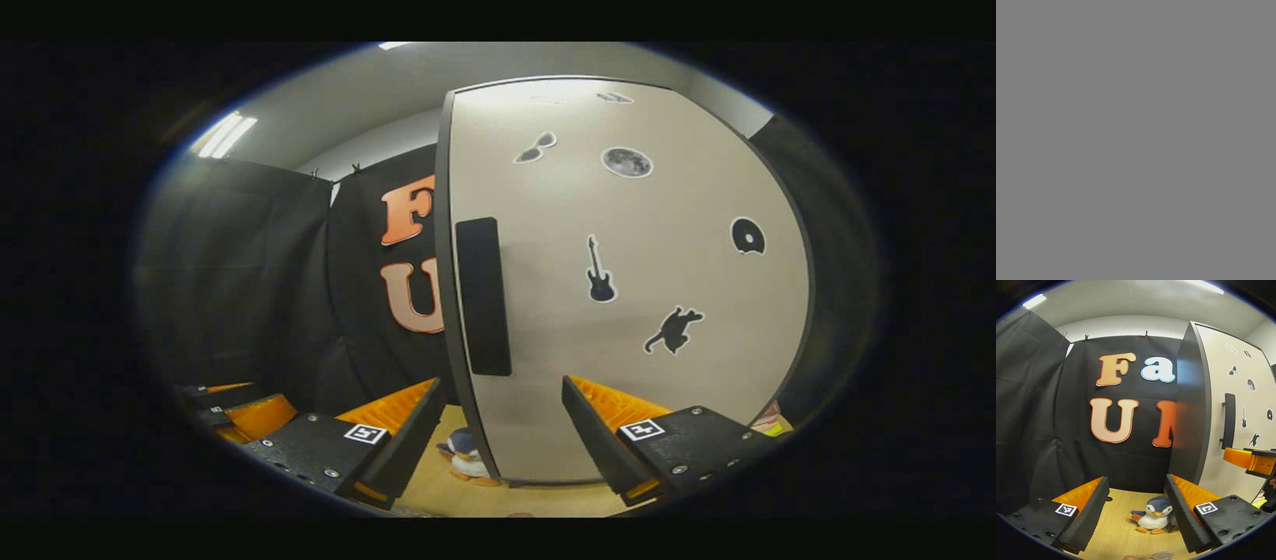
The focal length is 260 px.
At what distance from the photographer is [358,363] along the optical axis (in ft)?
2.250

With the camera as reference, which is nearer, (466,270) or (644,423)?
(644,423)

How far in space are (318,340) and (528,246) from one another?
2.916ft

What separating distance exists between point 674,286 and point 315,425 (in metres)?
0.238

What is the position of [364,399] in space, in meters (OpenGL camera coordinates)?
(-0.488, -0.463, -0.711)

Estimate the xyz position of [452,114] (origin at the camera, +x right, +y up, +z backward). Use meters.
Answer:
(-0.053, 0.213, -0.206)

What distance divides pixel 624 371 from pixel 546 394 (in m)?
0.066

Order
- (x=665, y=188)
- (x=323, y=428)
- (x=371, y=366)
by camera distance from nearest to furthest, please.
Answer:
(x=323, y=428)
(x=665, y=188)
(x=371, y=366)

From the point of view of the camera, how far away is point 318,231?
27.69 inches

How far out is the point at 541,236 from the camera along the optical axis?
0.181 meters

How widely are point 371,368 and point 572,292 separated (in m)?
0.756

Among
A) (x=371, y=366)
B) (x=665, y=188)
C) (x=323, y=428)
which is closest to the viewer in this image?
(x=323, y=428)

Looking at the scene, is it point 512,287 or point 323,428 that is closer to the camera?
point 323,428

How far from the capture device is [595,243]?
17.2 cm

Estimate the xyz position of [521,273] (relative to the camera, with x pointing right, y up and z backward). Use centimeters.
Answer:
(1.6, 1.1, -18.5)

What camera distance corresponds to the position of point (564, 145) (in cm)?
17.7

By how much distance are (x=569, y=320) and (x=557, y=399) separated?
0.078 meters

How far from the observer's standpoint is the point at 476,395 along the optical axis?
0.194m

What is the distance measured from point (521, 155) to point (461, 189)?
0.204 ft

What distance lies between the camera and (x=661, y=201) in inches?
6.18

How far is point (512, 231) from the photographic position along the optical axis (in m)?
0.186

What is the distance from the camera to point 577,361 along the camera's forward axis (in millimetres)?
177

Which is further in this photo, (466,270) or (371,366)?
(371,366)
